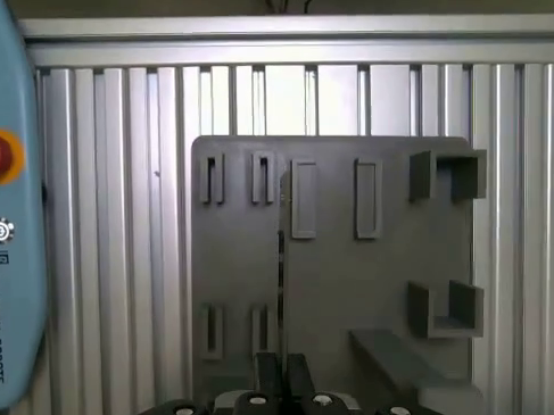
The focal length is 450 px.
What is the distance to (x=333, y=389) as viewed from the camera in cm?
33.4

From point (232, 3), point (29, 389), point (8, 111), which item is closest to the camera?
point (8, 111)

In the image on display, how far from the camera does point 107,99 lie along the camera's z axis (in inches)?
13.09

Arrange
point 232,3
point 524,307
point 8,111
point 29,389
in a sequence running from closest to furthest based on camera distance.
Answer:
point 8,111 → point 29,389 → point 524,307 → point 232,3

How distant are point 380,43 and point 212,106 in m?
0.137

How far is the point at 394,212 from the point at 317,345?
114mm

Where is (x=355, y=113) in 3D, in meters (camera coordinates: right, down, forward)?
(0.059, -0.071, 0.347)

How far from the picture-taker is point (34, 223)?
11.37 inches

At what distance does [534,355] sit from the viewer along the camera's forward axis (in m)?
0.356

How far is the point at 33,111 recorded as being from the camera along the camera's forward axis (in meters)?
0.291

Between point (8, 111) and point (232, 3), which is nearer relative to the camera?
point (8, 111)

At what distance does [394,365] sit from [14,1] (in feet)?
4.443

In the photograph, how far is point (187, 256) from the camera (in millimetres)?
334

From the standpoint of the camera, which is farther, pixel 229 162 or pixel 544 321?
pixel 544 321

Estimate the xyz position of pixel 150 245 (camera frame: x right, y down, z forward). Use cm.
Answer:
(-9.6, 2.9, 33.4)

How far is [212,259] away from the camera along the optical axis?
32.8cm

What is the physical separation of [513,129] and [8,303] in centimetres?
39.0

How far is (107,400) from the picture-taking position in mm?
328

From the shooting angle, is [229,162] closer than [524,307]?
Yes

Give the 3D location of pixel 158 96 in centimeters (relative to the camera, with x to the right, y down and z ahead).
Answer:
(-8.9, -8.4, 33.7)

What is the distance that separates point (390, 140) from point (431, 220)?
0.067 m

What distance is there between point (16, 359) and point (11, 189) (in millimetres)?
115

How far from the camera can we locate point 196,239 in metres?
0.327
